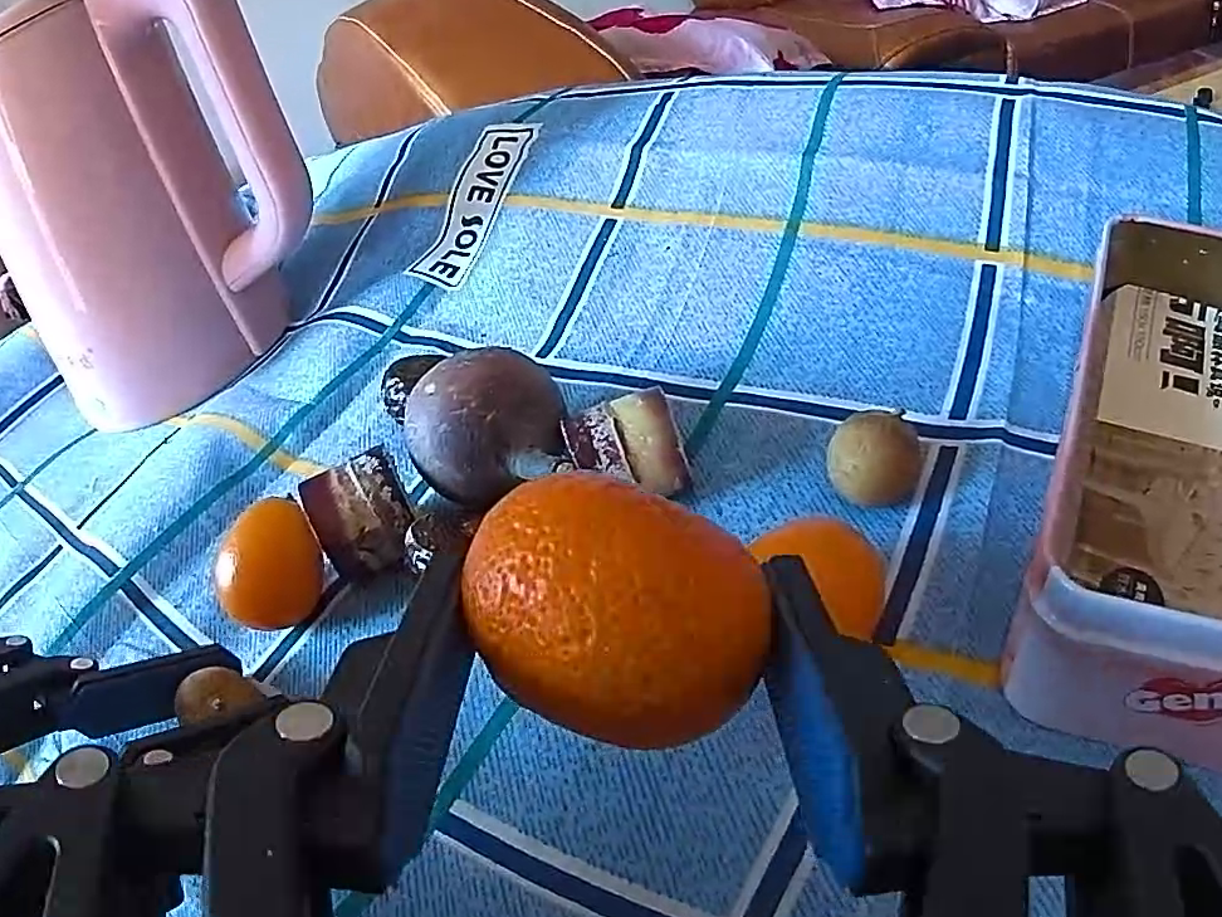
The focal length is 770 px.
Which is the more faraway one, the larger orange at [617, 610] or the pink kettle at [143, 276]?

pink kettle

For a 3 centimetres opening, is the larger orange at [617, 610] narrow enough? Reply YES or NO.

NO

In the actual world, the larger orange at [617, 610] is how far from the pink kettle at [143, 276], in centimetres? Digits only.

31.6

